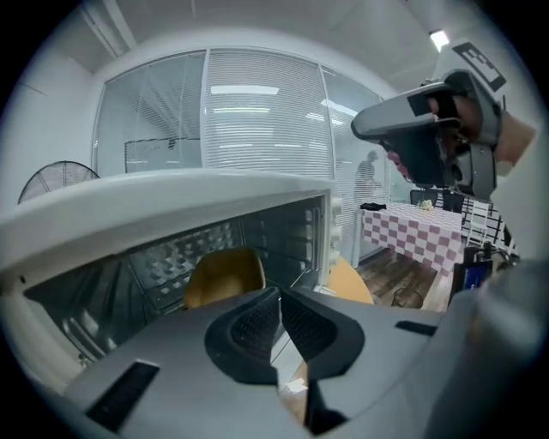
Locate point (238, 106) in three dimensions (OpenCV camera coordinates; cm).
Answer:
(-28.7, -84.0, 74.7)

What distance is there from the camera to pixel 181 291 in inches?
9.48

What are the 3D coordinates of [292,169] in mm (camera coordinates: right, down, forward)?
(127, -413, 992)

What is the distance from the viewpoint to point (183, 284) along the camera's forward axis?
0.807ft

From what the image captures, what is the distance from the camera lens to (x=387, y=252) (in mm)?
1623

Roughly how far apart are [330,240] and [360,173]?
138.7cm

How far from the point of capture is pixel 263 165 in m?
0.914

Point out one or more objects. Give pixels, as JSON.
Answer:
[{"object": "microwave", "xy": [171, 201]}]

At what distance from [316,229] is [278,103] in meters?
1.121

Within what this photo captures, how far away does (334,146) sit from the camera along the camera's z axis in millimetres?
1063

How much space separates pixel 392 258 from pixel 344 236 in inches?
39.02

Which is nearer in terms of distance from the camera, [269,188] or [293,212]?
[269,188]

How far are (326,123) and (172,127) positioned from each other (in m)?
1.271

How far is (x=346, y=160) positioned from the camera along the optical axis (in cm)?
114.1

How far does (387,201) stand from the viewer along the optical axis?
1506 millimetres

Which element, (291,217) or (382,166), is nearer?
(291,217)

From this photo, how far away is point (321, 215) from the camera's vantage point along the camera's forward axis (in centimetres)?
24.2

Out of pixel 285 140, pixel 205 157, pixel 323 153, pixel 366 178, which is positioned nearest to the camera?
pixel 205 157
